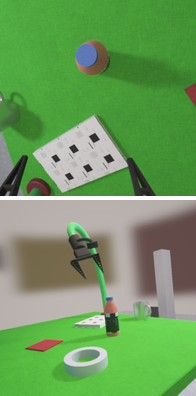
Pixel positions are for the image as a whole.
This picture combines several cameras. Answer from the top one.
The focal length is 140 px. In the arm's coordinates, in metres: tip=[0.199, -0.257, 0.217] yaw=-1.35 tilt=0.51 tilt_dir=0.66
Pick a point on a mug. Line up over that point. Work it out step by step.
Mug: pixel (0, 112)
Spot straight below the gripper: (101, 99)
Gap right in the image ~ -0.259 m
Gap up in the image ~ -0.037 m
Image right, in the arm's axes = (cos(yaw), sin(yaw)) = (cos(-1.35), sin(-1.35)) = (0.219, -0.976)
Image up, in the arm's axes = (-sin(yaw), cos(yaw)) = (0.976, 0.219)
Move = gap right * image right + gap up * image up = -0.259 * (0.219, -0.976) + (-0.037) * (0.976, 0.219) = (-0.093, 0.245) m
New position = tip + move = (0.199, -0.257) + (-0.093, 0.245) = (0.106, -0.012) m
Distance to move = sqrt((-0.093)**2 + 0.245**2) = 0.262 m
Lined up already (within 0.02 m)? 0.262 >= 0.02, so no
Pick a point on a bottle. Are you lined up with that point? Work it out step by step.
Bottle: pixel (90, 58)
Spot straight below the gripper: (101, 99)
Gap right in the image ~ -0.008 m
Gap up in the image ~ 0.090 m
Image right, in the arm's axes = (cos(yaw), sin(yaw)) = (cos(-1.35), sin(-1.35)) = (0.219, -0.976)
Image up, in the arm's axes = (-sin(yaw), cos(yaw)) = (0.976, 0.219)
Move = gap right * image right + gap up * image up = -0.008 * (0.219, -0.976) + 0.090 * (0.976, 0.219) = (0.086, 0.028) m
New position = tip + move = (0.199, -0.257) + (0.086, 0.028) = (0.285, -0.229) m
Distance to move = sqrt(0.086**2 + 0.028**2) = 0.090 m
Lined up (within 0.02 m)? 0.090 >= 0.02, so no
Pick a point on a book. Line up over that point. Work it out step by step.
Book: pixel (81, 155)
Spot straight below the gripper: (101, 99)
Gap right in the image ~ -0.047 m
Gap up in the image ~ -0.166 m
Image right, in the arm's axes = (cos(yaw), sin(yaw)) = (cos(-1.35), sin(-1.35)) = (0.219, -0.976)
Image up, in the arm's axes = (-sin(yaw), cos(yaw)) = (0.976, 0.219)
Move = gap right * image right + gap up * image up = -0.047 * (0.219, -0.976) + (-0.166) * (0.976, 0.219) = (-0.172, 0.010) m
New position = tip + move = (0.199, -0.257) + (-0.172, 0.010) = (0.027, -0.247) m
Distance to move = sqrt((-0.172)**2 + 0.010**2) = 0.172 m
Lined up already (within 0.02 m)? 0.172 >= 0.02, so no
